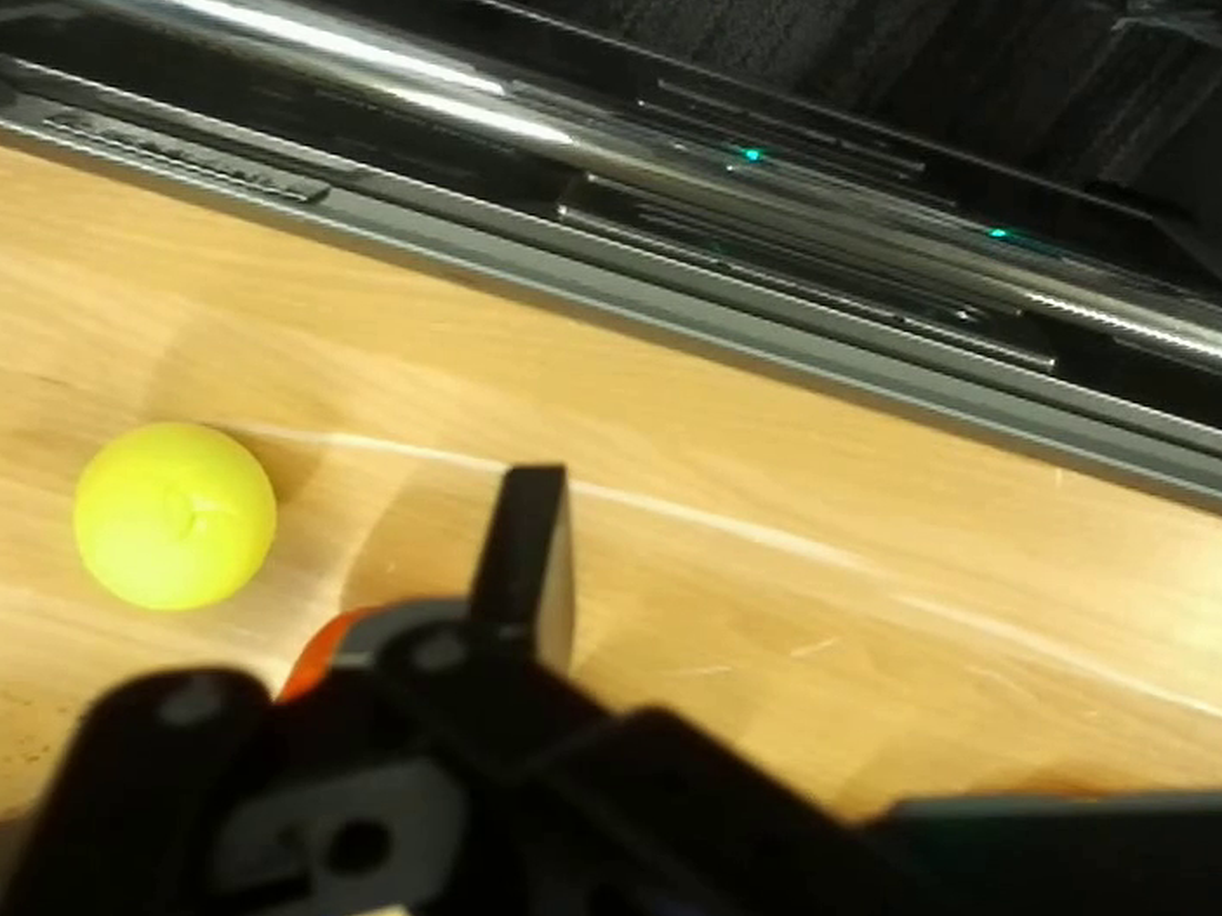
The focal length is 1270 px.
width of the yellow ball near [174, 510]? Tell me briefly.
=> The width across the yellow ball near [174, 510] works out to 6.0 centimeters.
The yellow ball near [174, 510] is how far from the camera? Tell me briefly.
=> The camera sees the yellow ball near [174, 510] at a depth of 38.5 centimeters.
